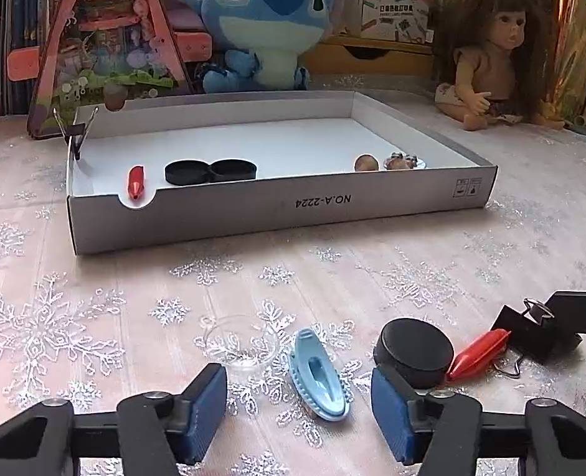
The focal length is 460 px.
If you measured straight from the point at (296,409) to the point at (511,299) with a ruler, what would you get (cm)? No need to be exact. 15
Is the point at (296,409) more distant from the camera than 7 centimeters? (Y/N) Y
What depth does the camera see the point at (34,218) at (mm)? 270
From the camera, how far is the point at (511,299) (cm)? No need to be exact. 24
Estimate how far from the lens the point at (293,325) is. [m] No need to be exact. 0.21
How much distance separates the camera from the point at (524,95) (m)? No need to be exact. 0.61
